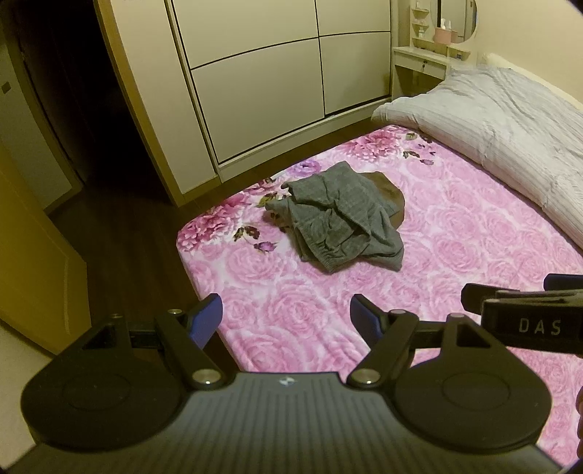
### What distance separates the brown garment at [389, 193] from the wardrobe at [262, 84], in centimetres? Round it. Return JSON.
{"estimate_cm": 116}

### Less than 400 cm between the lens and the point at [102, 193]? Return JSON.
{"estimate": true}

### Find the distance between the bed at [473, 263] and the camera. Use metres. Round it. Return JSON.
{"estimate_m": 0.55}

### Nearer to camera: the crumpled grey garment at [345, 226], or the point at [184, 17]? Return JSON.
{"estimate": "crumpled grey garment at [345, 226]"}

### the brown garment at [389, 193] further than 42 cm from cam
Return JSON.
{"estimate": true}

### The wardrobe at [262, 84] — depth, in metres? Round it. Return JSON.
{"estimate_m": 1.45}

